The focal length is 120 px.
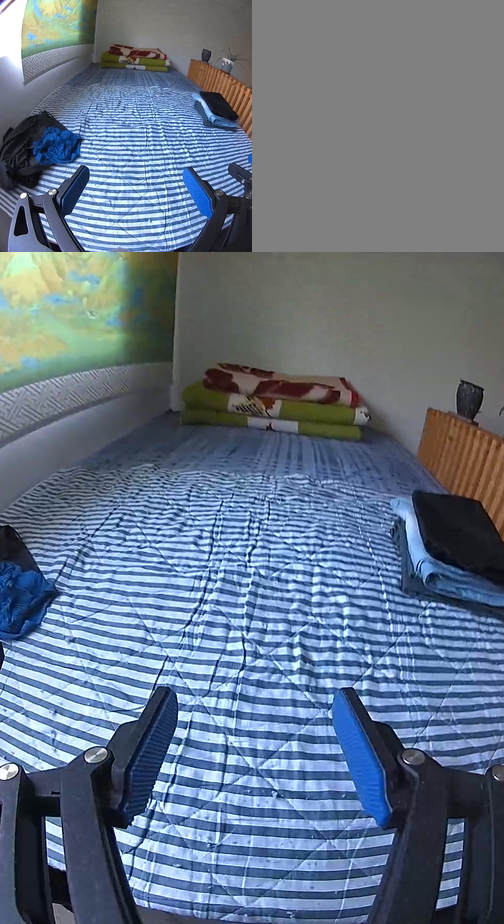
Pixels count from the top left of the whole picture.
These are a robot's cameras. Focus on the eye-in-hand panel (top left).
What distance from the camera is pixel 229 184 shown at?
0.289 metres

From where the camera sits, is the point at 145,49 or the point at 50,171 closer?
the point at 50,171

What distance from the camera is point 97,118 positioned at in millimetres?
587

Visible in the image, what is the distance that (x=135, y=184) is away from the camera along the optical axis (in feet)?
1.084

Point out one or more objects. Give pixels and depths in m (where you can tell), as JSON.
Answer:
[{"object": "crumpled pants", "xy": [56, 145], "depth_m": 0.394}, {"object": "black bag", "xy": [17, 139]}, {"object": "bed", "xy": [135, 147], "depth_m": 0.446}]

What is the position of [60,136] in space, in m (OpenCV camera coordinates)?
(-0.278, 0.042, 0.450)

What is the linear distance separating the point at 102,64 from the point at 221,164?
1.718 metres

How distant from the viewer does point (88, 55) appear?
1.569 metres

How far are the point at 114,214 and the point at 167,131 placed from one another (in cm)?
41.0

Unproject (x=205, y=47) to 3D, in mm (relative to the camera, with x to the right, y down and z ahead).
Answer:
(1299, -1367, 1356)

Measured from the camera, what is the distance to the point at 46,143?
38.8 cm

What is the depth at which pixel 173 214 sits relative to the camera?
247 mm

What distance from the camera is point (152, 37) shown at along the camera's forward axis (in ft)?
4.989

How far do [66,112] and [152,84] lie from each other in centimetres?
76.9

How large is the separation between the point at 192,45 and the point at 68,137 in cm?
215.2

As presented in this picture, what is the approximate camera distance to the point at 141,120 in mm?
582

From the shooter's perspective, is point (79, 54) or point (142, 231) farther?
point (79, 54)

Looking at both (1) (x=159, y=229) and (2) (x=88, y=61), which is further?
(2) (x=88, y=61)
